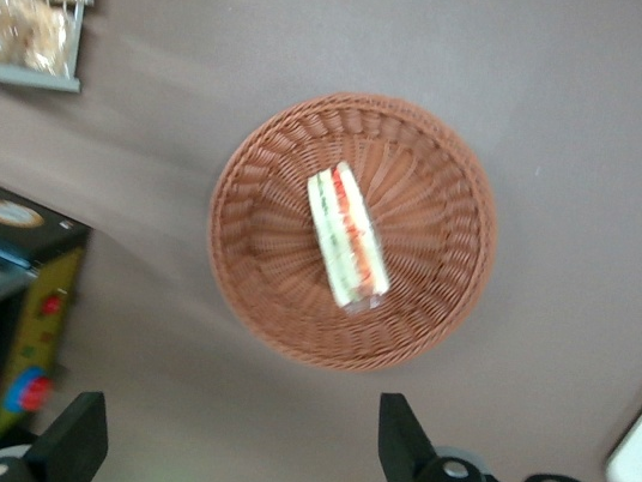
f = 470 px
Is the basket seen at (423, 184) found on the right side of the jaws from the camera's view? Write 1 for yes and 0 for no.
Answer:
1
Measured only along the gripper's pointing direction, how far away from the fingertips is the basket seen at (423, 184), in m? Answer in a sentence.
Answer:
In the pointing direction, the distance still to close between the jaws and the basket seen at (423, 184) is 0.344 m.
To have my jaws aim straight at the basket seen at (423, 184), which way in my camera view: up or down? Answer in a sentence.
Answer:
For pointing at the basket seen at (423, 184), the required shift in the wrist image is up.
